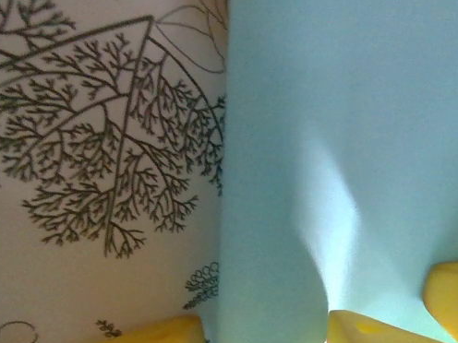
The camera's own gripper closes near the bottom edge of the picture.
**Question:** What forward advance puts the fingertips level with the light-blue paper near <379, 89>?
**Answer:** Approximately 1.5 cm

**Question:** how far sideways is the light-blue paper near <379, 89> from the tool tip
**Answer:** 2.6 cm right

